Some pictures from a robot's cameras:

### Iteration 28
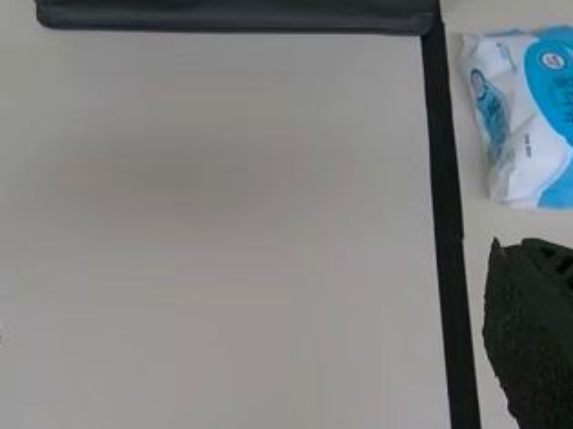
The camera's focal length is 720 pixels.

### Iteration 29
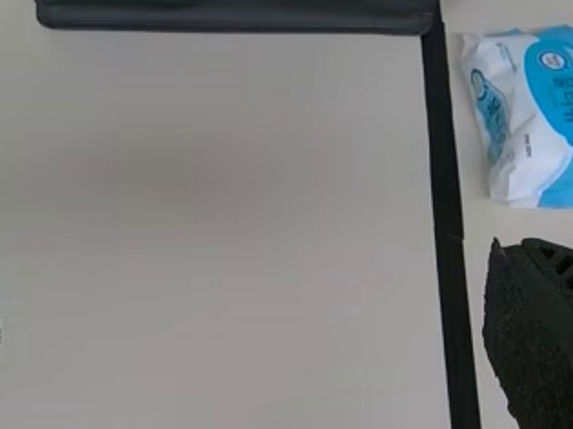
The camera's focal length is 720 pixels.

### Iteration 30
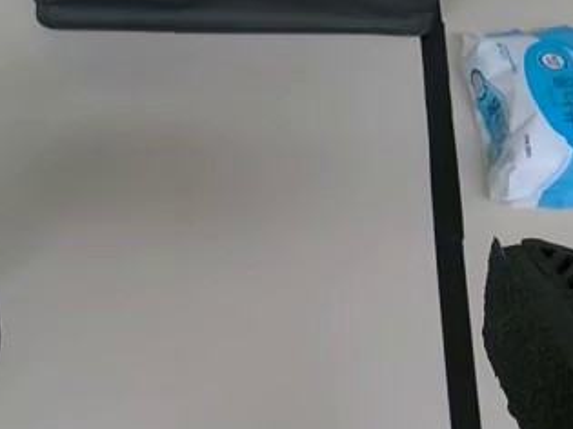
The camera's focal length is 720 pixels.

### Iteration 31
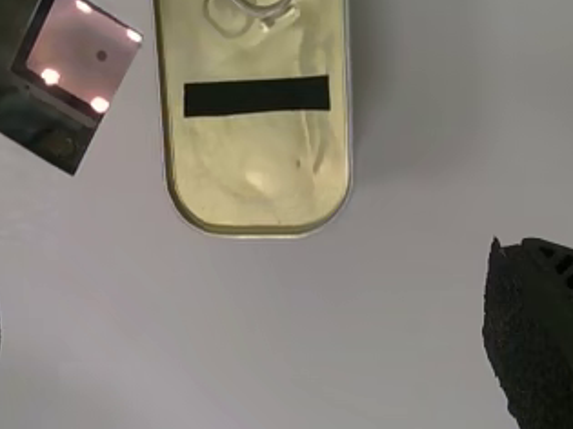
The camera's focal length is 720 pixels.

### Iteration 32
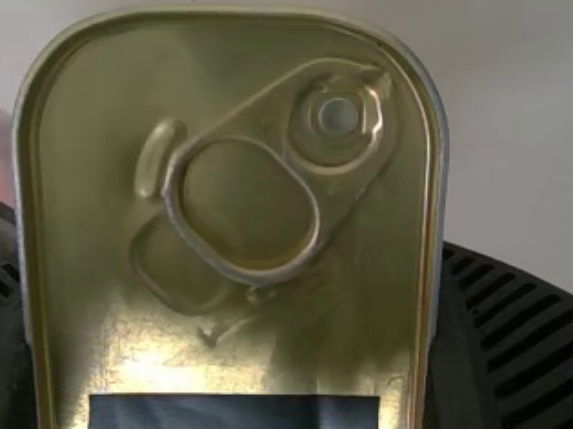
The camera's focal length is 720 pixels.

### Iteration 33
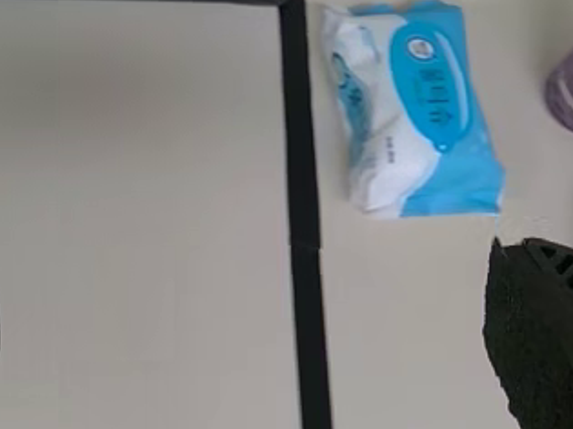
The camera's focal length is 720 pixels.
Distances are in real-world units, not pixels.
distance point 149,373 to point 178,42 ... 20.7 cm
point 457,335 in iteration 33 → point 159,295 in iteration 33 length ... 17.4 cm
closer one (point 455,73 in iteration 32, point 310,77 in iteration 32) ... point 310,77 in iteration 32
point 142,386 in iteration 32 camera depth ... 9.1 cm
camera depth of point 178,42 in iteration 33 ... 45.5 cm
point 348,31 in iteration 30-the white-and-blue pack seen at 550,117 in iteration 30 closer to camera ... the white-and-blue pack seen at 550,117 in iteration 30
